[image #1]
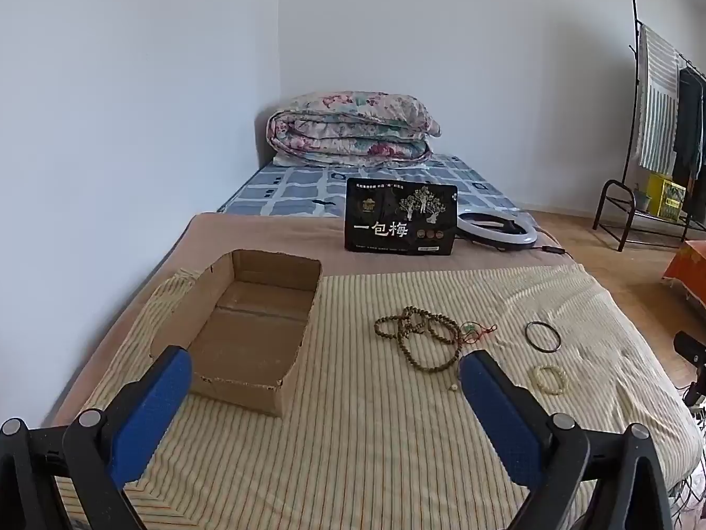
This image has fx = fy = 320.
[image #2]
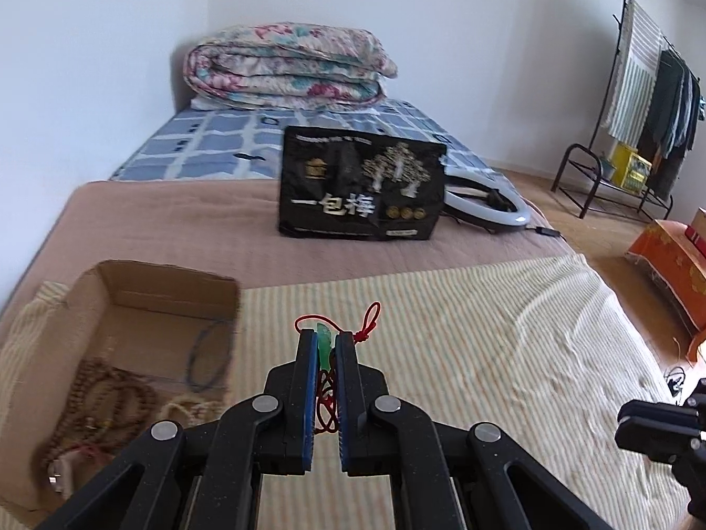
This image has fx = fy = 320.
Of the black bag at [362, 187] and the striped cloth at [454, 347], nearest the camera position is the striped cloth.
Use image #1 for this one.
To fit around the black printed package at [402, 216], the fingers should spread 15.1 cm.
